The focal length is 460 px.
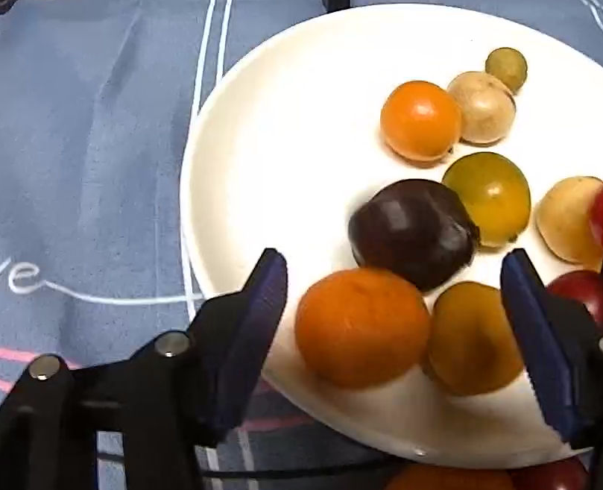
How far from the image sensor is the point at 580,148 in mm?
218

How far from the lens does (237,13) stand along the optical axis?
296 mm

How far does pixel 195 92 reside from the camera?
0.819 feet

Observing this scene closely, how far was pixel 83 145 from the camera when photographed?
226 mm

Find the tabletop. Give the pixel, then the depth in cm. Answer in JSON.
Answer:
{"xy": [20, 128], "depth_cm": 23.4}

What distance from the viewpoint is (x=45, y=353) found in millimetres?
161

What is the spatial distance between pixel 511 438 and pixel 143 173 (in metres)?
0.20

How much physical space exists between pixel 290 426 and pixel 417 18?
0.23 m

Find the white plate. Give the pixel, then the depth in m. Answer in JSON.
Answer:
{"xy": [244, 143], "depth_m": 0.207}

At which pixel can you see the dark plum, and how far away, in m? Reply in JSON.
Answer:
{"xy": [411, 233], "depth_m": 0.158}

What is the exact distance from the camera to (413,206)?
161mm

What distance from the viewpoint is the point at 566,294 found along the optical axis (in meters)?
0.14

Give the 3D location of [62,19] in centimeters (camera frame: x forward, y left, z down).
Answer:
(28.8, 19.3, -15.6)

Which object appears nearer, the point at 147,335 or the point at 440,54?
the point at 147,335

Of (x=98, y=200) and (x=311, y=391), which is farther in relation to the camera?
(x=98, y=200)

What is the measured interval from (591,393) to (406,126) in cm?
15.2

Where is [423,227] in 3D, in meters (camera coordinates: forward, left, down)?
(0.157, -0.043, -0.006)

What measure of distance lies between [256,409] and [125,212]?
0.11 meters

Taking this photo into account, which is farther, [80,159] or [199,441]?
[80,159]

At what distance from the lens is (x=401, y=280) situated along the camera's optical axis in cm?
15.0
